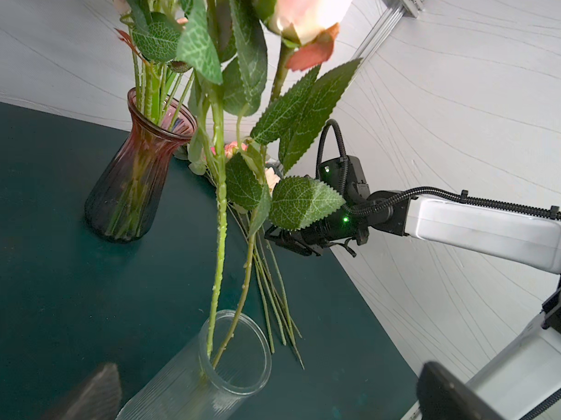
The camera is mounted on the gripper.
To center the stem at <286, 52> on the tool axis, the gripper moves 0.4 inches right and 3.3 inches up.
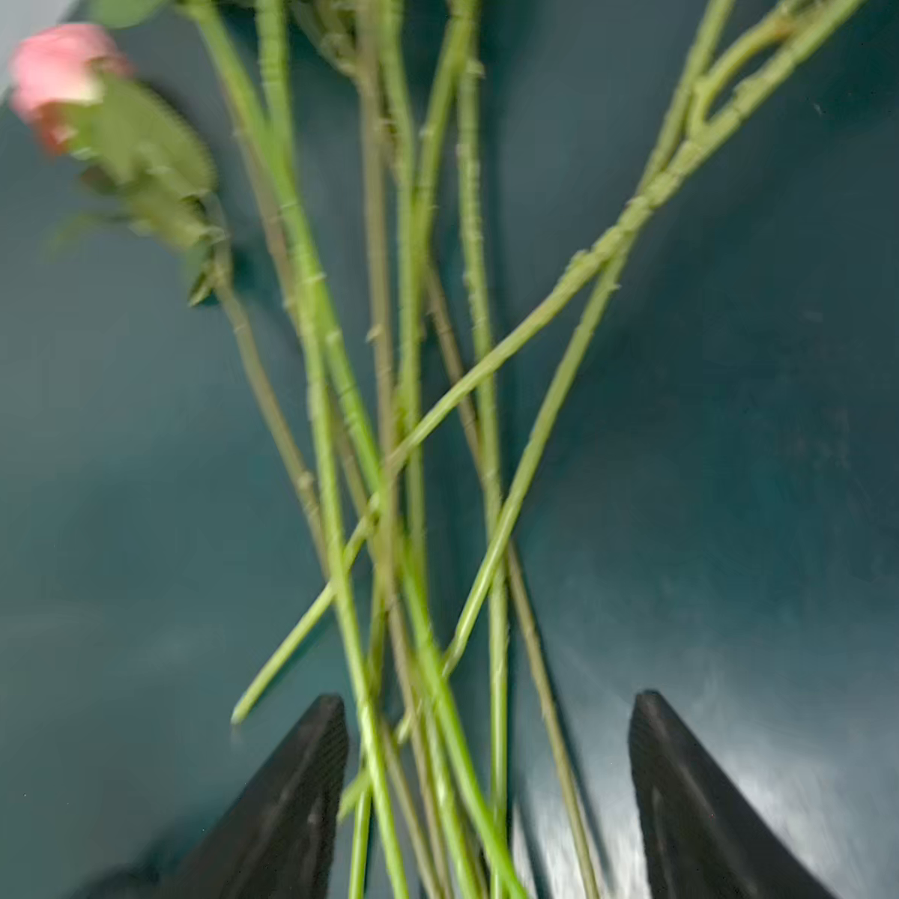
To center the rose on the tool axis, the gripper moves 8.4 inches left and 5.1 inches up.
